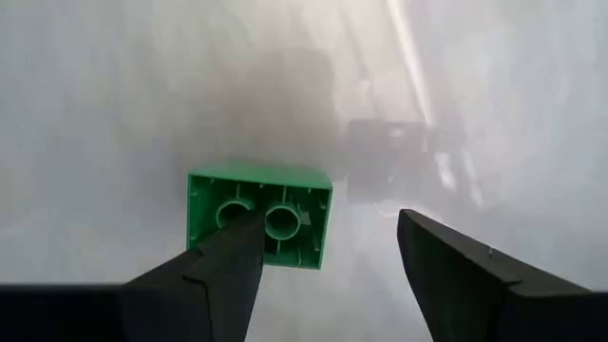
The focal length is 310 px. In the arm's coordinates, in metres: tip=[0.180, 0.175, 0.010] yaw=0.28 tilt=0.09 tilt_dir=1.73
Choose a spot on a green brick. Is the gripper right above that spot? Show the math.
Green brick: pixel (282, 222)
Spot straight below the gripper: (329, 207)
Error right in the picture ≈ -0.017 m
Error up in the picture ≈ 0.002 m
Picture right, in the arm's axes = (cos(yaw), sin(yaw)) = (cos(0.28), sin(0.28)) = (0.961, 0.276)
Picture up, in the arm's axes = (-sin(yaw), cos(yaw)) = (-0.276, 0.961)
Move = error right · picture right + error up · picture up = -0.017 · (0.961, 0.276) + 0.002 · (-0.276, 0.961) = (-0.017, -0.003) m
Target = tip + move = (0.180, 0.175) + (-0.017, -0.003) = (0.163, 0.172) m
Distance to move = √((-0.017)² + (-0.003)²) = 0.017 m
Lined up (within 0.02 m)? 0.017 < 0.02, so yes
